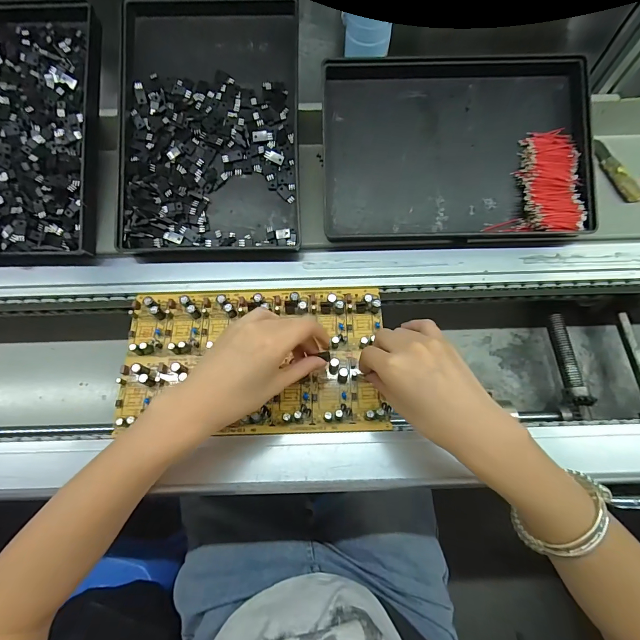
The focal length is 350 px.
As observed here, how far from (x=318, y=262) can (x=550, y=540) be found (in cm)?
30.7

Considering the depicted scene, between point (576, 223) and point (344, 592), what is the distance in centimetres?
46.7

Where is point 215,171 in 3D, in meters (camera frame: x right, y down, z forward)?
(-0.117, -0.166, 0.390)

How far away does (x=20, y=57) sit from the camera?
1.274 feet

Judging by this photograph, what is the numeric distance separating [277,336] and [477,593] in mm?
1103

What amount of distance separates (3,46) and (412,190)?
489 mm

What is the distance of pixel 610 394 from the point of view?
452mm

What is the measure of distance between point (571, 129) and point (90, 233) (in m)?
0.55

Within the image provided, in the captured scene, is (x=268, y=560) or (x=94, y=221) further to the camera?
(x=268, y=560)

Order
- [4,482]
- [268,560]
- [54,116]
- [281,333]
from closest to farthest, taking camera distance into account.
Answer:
[281,333]
[4,482]
[54,116]
[268,560]

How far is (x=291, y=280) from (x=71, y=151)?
10.66 inches

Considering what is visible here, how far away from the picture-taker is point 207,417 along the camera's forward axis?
243mm

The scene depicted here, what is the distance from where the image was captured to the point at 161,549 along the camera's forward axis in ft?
1.94

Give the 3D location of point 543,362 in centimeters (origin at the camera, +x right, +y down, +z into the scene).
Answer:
(29.5, 5.6, 45.9)

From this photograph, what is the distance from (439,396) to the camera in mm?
244

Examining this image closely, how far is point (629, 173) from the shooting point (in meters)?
0.42

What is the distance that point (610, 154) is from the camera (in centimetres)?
43.2

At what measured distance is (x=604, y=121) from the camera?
421 mm

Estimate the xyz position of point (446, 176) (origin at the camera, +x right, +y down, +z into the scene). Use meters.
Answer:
(0.144, -0.163, 0.397)

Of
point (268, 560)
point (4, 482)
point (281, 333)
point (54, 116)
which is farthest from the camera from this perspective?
point (268, 560)

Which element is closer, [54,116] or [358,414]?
[358,414]

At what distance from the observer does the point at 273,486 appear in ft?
1.00

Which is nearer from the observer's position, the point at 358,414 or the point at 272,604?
the point at 358,414
